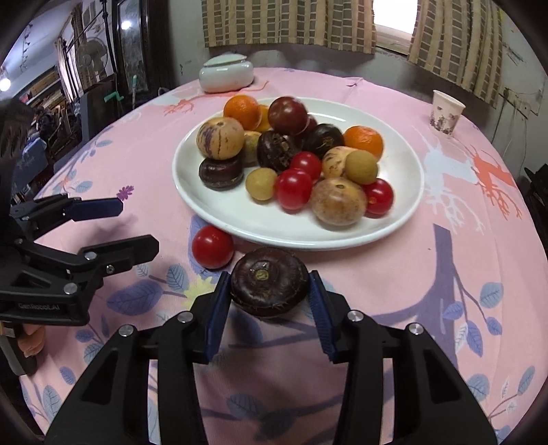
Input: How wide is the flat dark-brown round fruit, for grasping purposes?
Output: 4.3 centimeters wide.
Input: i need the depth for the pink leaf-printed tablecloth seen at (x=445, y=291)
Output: Depth: 12.1 centimeters.
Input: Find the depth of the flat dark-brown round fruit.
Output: Somewhere near 10.8 centimeters.
